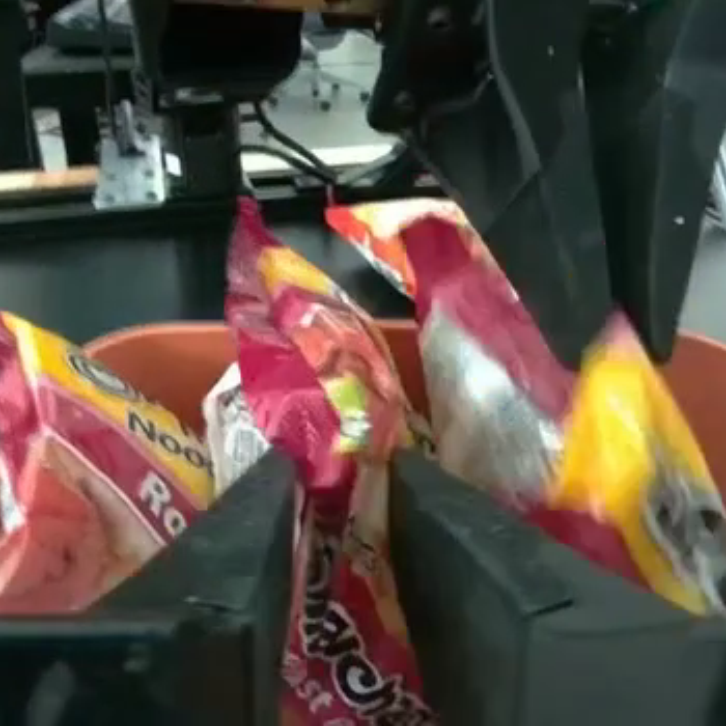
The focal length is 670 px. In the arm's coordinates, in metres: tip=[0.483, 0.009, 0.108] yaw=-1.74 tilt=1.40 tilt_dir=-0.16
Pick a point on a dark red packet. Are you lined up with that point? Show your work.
Dark red packet: at (326, 397)
Where the gripper would land if it went straight down: (341, 475)
Error right in the picture ≈ -0.002 m
Error up in the picture ≈ 0.006 m
Picture right, in the arm's axes = (cos(yaw), sin(yaw)) = (cos(-1.74), sin(-1.74)) = (-0.168, -0.986)
Picture up, in the arm's axes = (-sin(yaw), cos(yaw)) = (0.986, -0.168)
Move = error right × picture right + error up × picture up = -0.002 × (-0.168, -0.986) + 0.006 × (0.986, -0.168) = (0.006, 0.001) m
Goal = tip + move = (0.483, 0.009) + (0.006, 0.001) = (0.489, 0.010) m
Length of the move = √(0.006² + 0.001²) = 0.006 m
Lined up (within 0.02 m)? 0.006 < 0.02, so yes
